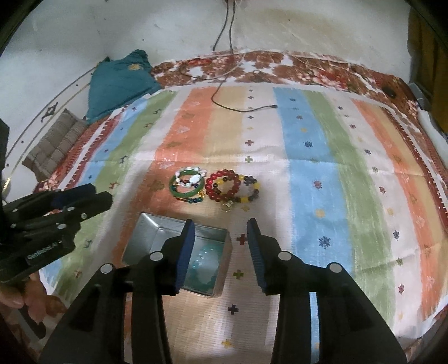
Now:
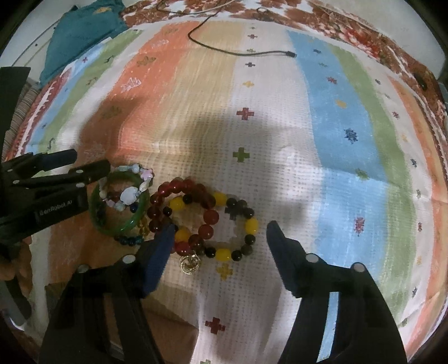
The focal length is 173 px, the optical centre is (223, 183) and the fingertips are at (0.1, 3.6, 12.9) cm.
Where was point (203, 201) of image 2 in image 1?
[233, 179]
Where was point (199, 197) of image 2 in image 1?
[231, 177]
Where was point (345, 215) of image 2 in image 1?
[306, 179]
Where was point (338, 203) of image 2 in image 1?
[300, 174]
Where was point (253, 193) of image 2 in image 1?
[255, 173]
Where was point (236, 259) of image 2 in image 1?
[250, 200]
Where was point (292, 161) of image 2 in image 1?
[273, 158]
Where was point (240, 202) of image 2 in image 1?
[250, 177]
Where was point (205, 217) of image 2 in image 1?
[233, 186]
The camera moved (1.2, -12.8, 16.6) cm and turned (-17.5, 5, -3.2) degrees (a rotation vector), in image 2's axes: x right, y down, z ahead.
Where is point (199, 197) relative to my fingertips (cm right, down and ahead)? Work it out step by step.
In image 1: (231, 177)
Lens distortion: small
Corrected for the turn = (231, 177) rotated by (17.5, -5, 3.2) degrees = (218, 122)
Shift in y = 122 - 197 = -75 px
Pixels from centre = 122 - 183 = -61 px
Depth = (focal length · move down - pixels from centre · move ahead) / shift = (173 · (-12.8) - (-61) · 16.6) / (-75) = (-2214.4 - (-1012.6)) / (-75) = -1201.8 / (-75) = 16.0 cm
Right of the camera = (x - centre x) · depth / focal length = (199 - 223) · 16.0 / 173 = -2.2 cm
Down from the camera = (y - centre y) · depth / focal length = (197 - 183) · 16.0 / 173 = 1.3 cm
Offset = (right, down, depth) - fingertips = (-2.2, 1.3, 16.0) - (0.1, 3.6, 12.9) = (-2.3, -2.3, 3.1) cm
Would closing now pinch that exact spot? no
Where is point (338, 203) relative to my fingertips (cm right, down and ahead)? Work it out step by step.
In image 1: (300, 174)
Lens distortion: significant, but it mostly cancels in the depth
Corrected for the turn = (300, 174) rotated by (17.5, -5, 3.2) degrees = (288, 124)
Shift in y = 124 - 203 = -79 px
Pixels from centre = 124 - 183 = -59 px
Depth = (focal length · move down - pixels from centre · move ahead) / shift = (173 · (-12.8) - (-59) · 16.6) / (-79) = (-2214.4 - (-979.4)) / (-79) = -1235 / (-79) = 15.6 cm
Right of the camera ≈ 12.5 cm
Down from the camera ≈ 2.2 cm
Offset = (right, down, depth) - fingertips = (12.5, 2.2, 15.6) - (0.1, 3.6, 12.9) = (12.4, -1.4, 2.7) cm
Would closing now pinch that exact spot? no
